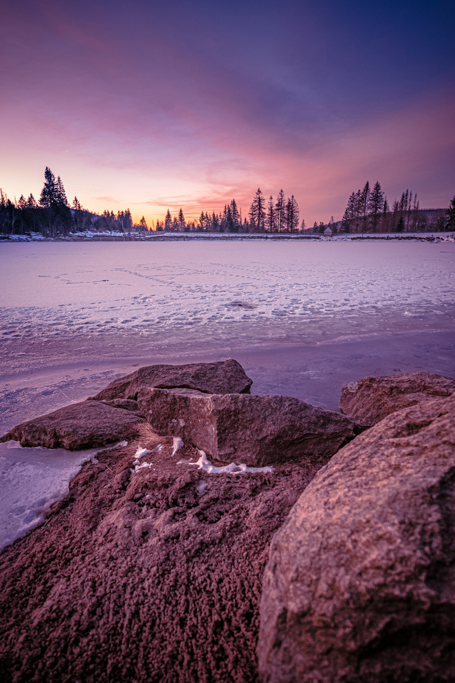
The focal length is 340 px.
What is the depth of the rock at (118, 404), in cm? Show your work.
Endpoints: (101, 401), (139, 409)
Actual size: about 35.5 cm
Apparent size = sqrt((139 - 101)^2 + (409 - 401)^2) = 39 px
Distance = focal length * actual size / apparent size = 340 * 35.5 / 39 = 309.5 cm
